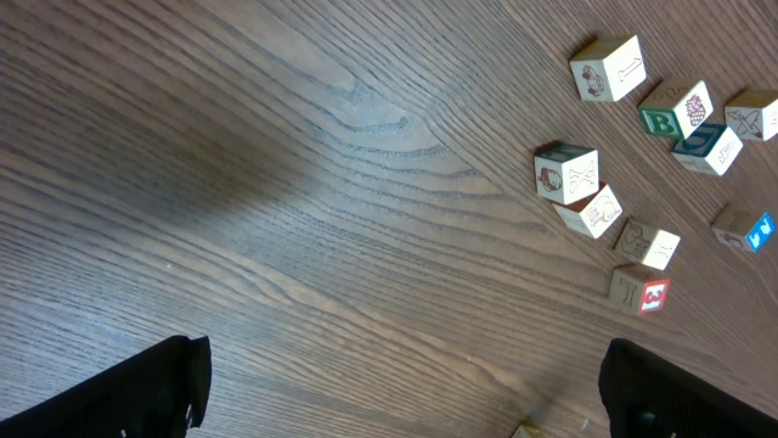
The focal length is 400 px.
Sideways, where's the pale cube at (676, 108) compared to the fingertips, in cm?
Just about 20.1 centimeters to the right.
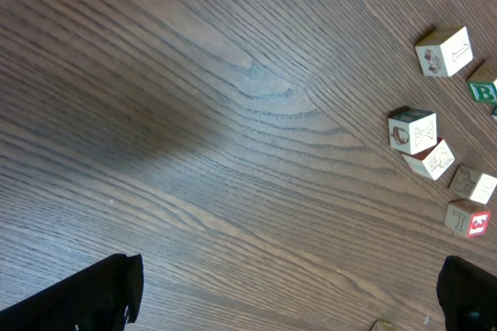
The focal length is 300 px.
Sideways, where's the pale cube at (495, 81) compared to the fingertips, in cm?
Just about 20.6 centimeters to the right.
